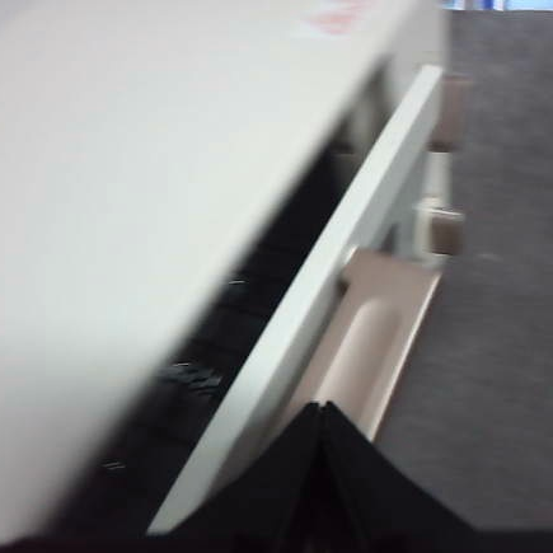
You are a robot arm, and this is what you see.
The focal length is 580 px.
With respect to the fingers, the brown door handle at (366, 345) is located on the right.
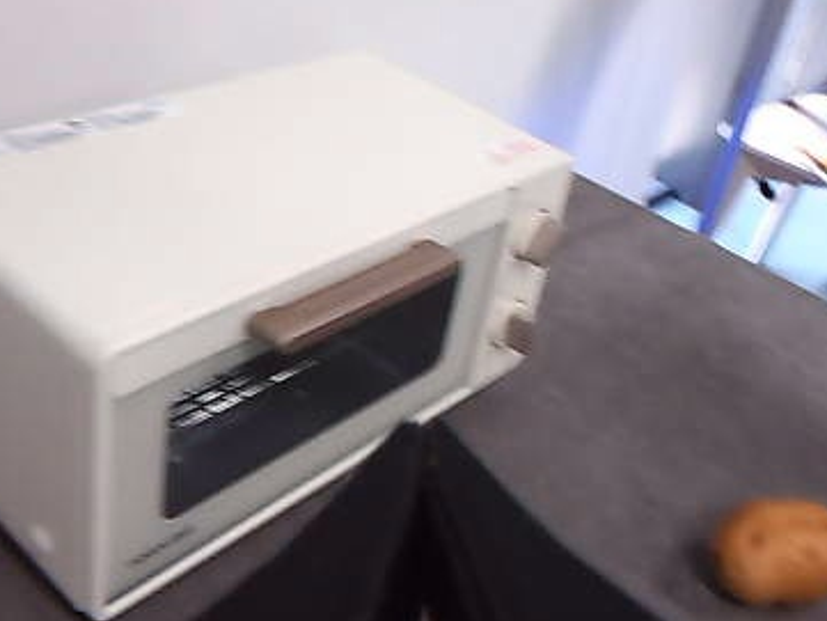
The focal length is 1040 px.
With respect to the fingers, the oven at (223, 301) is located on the left.
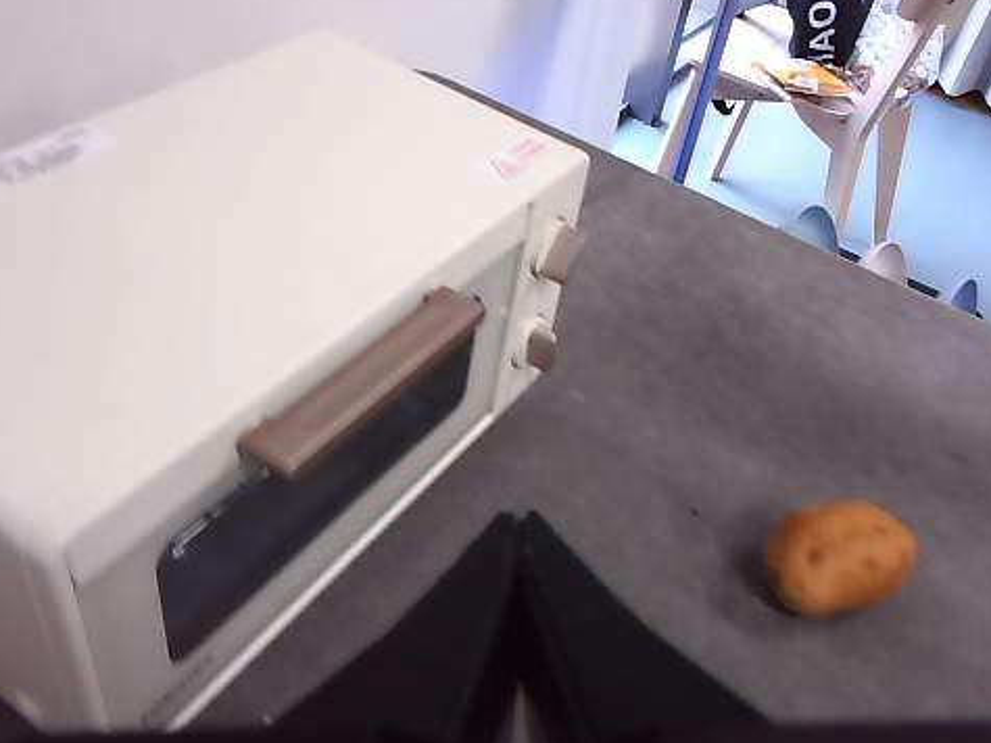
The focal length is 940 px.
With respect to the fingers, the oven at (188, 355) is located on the left.
